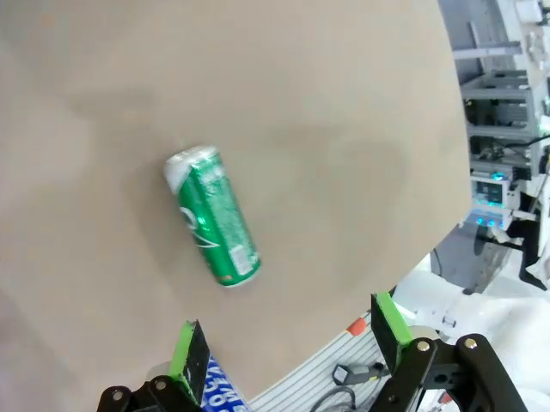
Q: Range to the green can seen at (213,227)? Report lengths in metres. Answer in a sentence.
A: The camera's distance to the green can seen at (213,227) comes out to 0.28 metres.
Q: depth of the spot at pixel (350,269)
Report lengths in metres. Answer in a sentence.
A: Relative to the camera, the spot at pixel (350,269) sits at a depth of 0.45 metres.
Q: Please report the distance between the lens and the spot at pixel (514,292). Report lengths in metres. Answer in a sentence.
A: The spot at pixel (514,292) lies at roughly 2.62 metres from the camera.
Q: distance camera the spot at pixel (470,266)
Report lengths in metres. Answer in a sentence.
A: Relative to the camera, the spot at pixel (470,266) sits at a depth of 2.67 metres.
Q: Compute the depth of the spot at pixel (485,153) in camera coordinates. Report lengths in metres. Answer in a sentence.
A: From the viewpoint of this photo, the spot at pixel (485,153) is 1.95 metres away.
